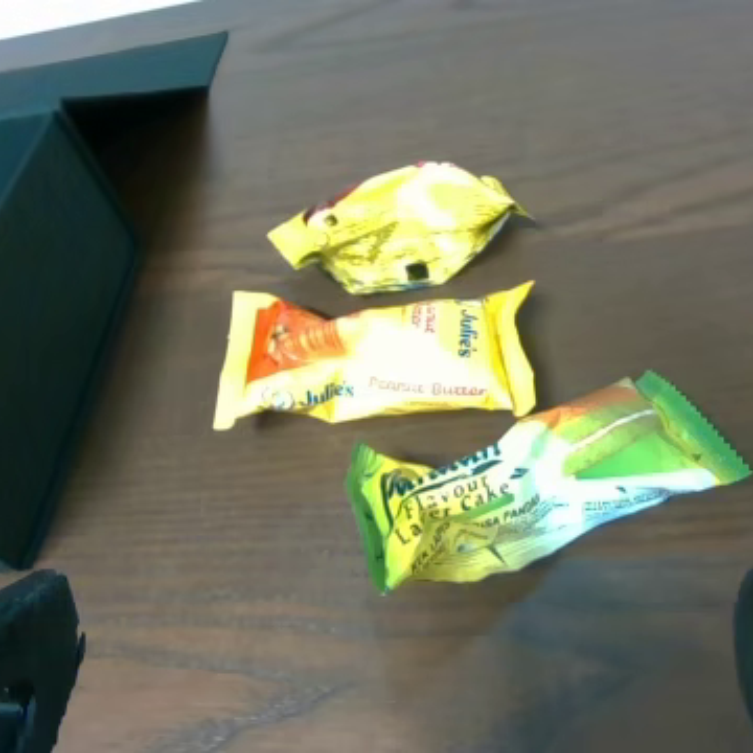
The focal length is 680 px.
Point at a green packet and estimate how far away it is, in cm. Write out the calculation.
Position in the image: (599, 457)
Edge pixels: (532, 415), (564, 543)
Size in the image = sqrt((564 - 532)**2 + (543 - 415)**2) = 132 px
Physical size ~ 4.2 cm
Distance from the camera = focal length * physical size / size in the image = 680 * 4.2 / 132 = 21.6 cm
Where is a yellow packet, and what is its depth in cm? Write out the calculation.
Position in the image: (417, 356)
Edge pixels: (226, 360), (521, 349)
Size in the image = sqrt((521 - 226)**2 + (360 - 349)**2) = 295 px
Physical size ~ 11.3 cm
Distance from the camera = focal length * physical size / size in the image = 680 * 11.3 / 295 = 26.0 cm
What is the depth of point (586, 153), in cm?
33.5
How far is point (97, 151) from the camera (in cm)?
42.1
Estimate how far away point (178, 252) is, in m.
0.344
